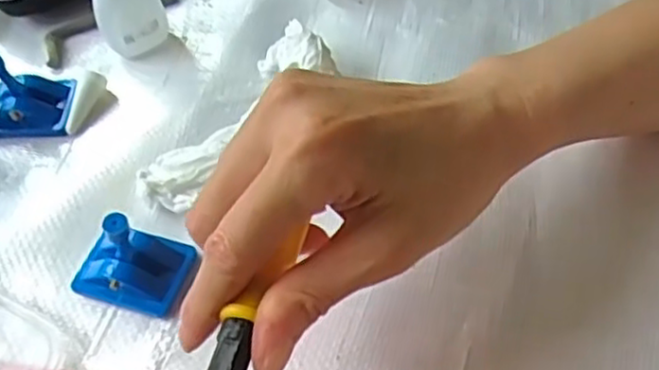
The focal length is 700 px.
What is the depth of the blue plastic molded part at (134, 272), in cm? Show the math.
Edge pixels: (90, 249), (185, 292)
Physical span ≈ 4.4 cm
Span in pixels = √((185 - 90)² + (292 - 249)²) = 104 px
Depth = focal length × physical span / span in pixels = 700 × 4.4 / 104 = 29.6 cm
